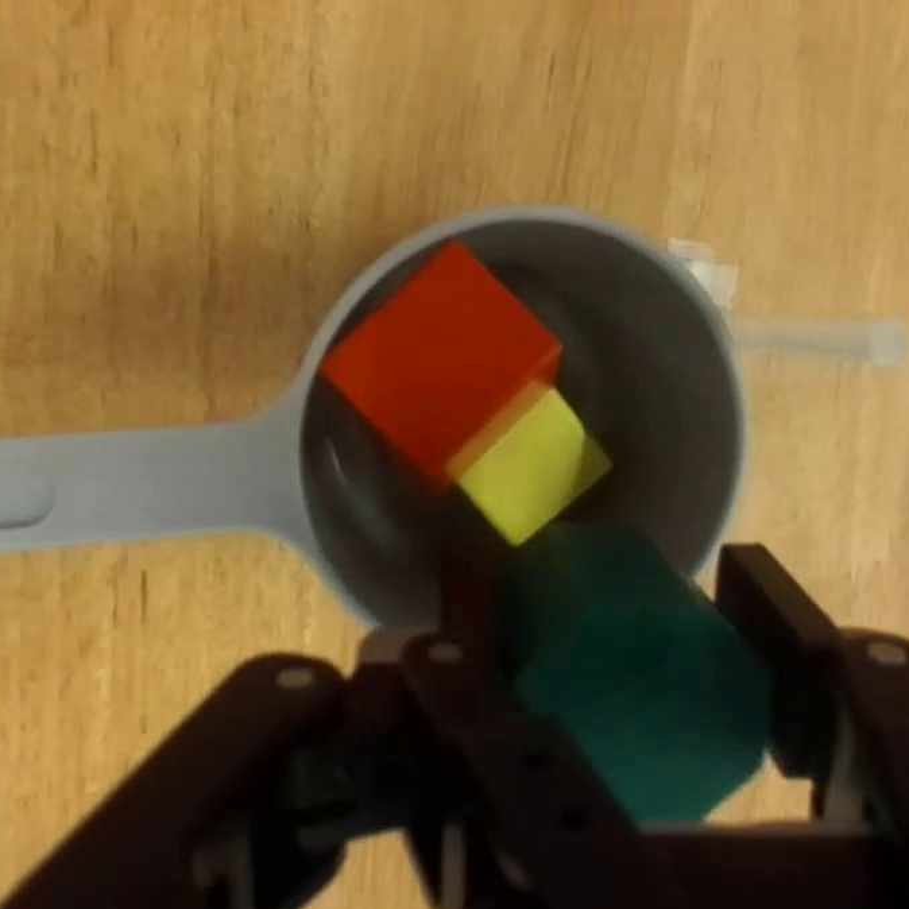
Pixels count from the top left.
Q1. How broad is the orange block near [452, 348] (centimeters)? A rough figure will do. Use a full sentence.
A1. The breadth of the orange block near [452, 348] is about 3 centimeters.

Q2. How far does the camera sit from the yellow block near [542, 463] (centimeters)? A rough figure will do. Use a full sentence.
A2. Measured from the camera, the yellow block near [542, 463] is 20 centimeters away.

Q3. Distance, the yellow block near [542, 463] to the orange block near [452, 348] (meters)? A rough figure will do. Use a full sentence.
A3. The orange block near [452, 348] lies at a distance from the yellow block near [542, 463] of about 0.04 meters.

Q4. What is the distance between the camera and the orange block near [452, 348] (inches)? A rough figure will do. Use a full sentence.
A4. The camera sees the orange block near [452, 348] at a depth of 7 inches.

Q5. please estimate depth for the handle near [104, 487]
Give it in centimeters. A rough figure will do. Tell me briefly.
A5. The depth of the handle near [104, 487] is 16 centimeters.

